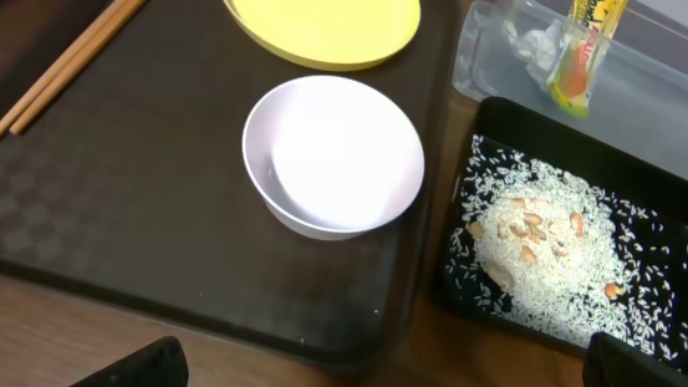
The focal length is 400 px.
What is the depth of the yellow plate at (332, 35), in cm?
35.6
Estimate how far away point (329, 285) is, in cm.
27.5
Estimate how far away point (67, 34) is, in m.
0.297
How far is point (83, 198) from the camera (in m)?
0.256
